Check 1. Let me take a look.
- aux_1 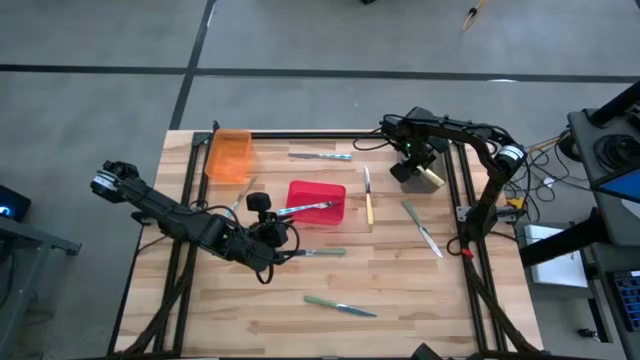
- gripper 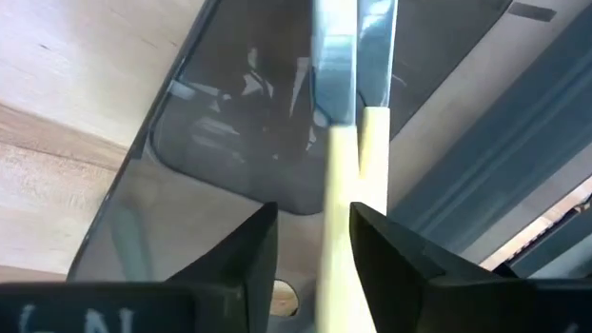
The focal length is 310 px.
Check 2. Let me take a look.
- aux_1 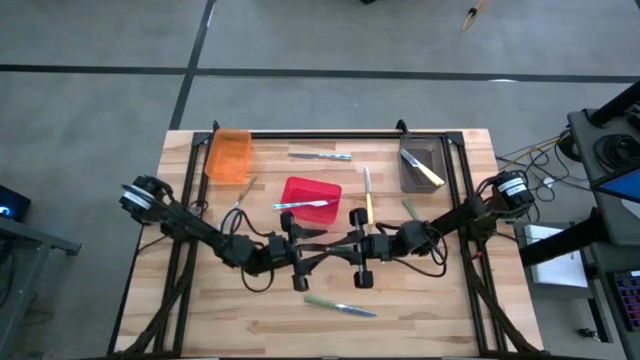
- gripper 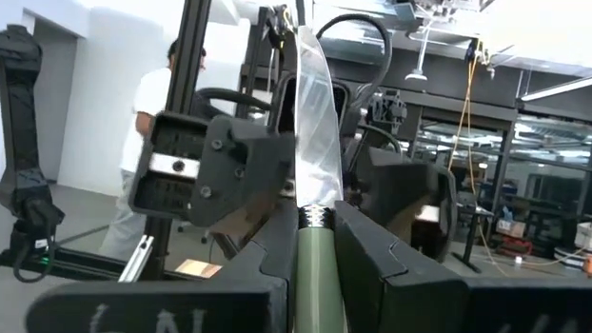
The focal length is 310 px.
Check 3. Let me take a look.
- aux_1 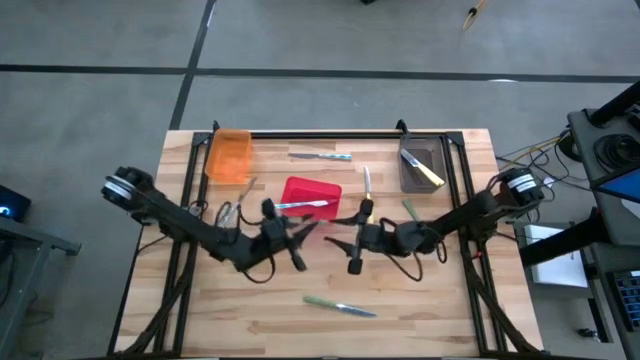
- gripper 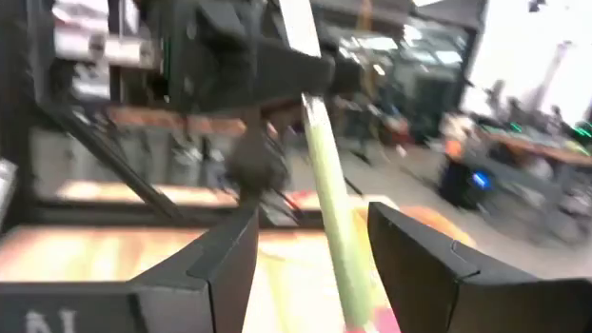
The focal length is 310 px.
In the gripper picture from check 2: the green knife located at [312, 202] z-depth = 9.9 cm.
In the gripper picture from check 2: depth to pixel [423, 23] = 338.8 cm.
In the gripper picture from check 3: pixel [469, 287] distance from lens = 6.0 cm.
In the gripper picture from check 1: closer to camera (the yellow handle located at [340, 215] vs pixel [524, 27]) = The yellow handle located at [340, 215].
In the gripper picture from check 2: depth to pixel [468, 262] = 389.8 cm.
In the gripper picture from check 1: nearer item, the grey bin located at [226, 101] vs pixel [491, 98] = The grey bin located at [226, 101].
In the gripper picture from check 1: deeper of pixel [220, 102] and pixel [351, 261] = Pixel [220, 102].
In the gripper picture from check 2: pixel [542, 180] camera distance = 427.7 cm.
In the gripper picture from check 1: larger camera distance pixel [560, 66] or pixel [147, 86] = Pixel [560, 66].
